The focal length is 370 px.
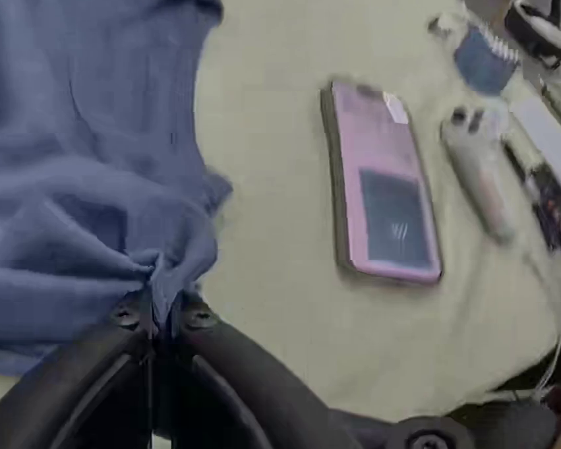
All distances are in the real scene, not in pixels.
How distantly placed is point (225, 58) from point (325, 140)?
9.8 cm

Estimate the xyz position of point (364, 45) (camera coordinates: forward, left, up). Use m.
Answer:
(0.362, -0.097, 0.178)

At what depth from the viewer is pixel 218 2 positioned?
0.28 meters

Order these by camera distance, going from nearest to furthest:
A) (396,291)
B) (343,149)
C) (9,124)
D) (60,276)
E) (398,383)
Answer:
(60,276), (9,124), (398,383), (396,291), (343,149)

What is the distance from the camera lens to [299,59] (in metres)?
0.30

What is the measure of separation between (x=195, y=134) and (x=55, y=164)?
9.0 cm

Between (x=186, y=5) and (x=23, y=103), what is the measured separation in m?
0.17

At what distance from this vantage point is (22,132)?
0.15m

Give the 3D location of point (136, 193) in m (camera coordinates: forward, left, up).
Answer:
(0.141, 0.057, 0.011)

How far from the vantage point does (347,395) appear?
0.598 feet

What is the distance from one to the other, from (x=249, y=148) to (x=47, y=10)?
0.18 meters

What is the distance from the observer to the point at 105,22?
223 millimetres

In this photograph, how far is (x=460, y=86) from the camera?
1.362 ft

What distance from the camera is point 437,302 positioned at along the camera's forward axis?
232mm

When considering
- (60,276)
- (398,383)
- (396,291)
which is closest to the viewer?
(60,276)

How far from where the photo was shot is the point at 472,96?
41.4 centimetres

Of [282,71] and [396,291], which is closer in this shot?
[396,291]

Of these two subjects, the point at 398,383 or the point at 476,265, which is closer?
the point at 398,383

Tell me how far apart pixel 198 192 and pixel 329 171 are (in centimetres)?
9.8

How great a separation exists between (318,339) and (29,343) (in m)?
0.13

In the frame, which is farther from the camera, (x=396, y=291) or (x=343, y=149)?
(x=343, y=149)

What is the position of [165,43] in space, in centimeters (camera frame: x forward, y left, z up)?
(23.6, 7.8, 12.8)

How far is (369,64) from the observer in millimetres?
345
